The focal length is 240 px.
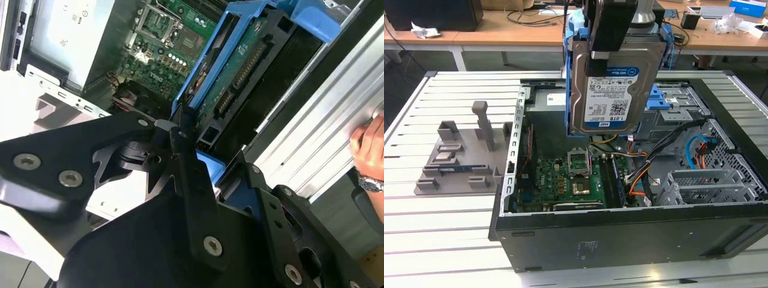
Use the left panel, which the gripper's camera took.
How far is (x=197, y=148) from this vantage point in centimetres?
13.3

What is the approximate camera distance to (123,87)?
37.4 centimetres

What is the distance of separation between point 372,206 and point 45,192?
0.79m

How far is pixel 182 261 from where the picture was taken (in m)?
0.07

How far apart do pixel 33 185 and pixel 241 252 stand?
6.5cm

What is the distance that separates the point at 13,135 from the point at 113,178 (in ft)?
1.96

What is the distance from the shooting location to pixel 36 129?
1.233ft

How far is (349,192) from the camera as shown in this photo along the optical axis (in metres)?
1.63

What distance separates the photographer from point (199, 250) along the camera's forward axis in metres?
0.06

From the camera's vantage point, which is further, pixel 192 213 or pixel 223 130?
pixel 223 130

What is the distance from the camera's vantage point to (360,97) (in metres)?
0.46

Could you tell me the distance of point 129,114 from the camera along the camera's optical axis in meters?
0.12

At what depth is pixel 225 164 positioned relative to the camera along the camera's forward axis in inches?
5.38

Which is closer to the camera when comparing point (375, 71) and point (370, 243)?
point (375, 71)

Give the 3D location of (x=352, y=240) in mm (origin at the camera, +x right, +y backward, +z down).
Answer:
(1278, -1866, 780)

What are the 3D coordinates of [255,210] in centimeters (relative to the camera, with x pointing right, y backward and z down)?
(2.6, -9.7, 2.8)

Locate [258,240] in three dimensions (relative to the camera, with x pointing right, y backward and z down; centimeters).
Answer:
(2.4, -8.4, 3.5)

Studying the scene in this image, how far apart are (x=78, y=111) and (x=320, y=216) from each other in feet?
6.08

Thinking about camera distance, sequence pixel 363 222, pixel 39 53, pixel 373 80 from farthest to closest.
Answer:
pixel 363 222 → pixel 373 80 → pixel 39 53

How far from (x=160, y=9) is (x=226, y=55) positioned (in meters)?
0.31

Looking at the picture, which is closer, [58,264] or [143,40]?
[58,264]

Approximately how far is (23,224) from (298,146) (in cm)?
53.9

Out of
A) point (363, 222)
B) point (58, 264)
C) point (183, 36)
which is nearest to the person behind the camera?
point (58, 264)
